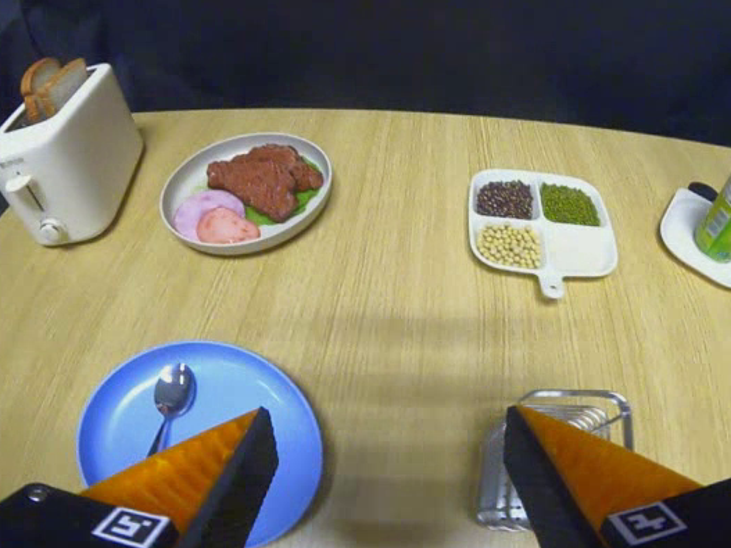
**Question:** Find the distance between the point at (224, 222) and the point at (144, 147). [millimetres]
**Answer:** 272

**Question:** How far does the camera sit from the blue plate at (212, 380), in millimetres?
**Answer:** 351

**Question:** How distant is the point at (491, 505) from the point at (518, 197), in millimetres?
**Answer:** 349

